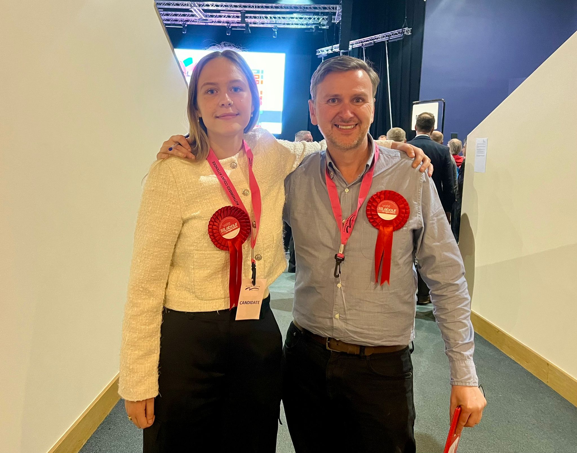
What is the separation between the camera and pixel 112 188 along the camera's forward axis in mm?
2012

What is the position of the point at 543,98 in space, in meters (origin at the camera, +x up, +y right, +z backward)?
(0.89, 1.76, -2.46)

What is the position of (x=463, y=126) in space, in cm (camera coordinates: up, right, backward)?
(196, 343, -702)

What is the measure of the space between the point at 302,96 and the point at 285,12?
5.42ft

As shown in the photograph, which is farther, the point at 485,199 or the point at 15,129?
the point at 485,199

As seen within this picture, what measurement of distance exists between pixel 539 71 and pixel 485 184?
93 cm

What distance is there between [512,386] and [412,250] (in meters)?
1.80

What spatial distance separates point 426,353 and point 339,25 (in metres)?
6.64

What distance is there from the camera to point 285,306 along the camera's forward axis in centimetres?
370

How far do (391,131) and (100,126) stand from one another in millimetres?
3096

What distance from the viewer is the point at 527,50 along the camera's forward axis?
6.91m

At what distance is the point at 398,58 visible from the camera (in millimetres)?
7125

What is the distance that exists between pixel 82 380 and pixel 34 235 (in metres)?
0.84

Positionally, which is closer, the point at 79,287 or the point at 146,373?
the point at 146,373

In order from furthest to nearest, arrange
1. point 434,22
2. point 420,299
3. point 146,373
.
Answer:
point 434,22 > point 420,299 > point 146,373

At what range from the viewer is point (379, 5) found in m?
7.12

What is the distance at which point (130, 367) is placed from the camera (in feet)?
3.38

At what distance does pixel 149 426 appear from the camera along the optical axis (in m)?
1.08

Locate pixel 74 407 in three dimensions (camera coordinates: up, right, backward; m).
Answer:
(-0.88, -1.04, -1.73)

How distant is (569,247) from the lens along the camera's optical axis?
2219 mm

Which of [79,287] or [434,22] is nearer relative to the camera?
[79,287]

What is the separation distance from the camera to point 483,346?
2.90m

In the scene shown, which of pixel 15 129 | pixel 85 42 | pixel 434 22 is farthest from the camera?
pixel 434 22
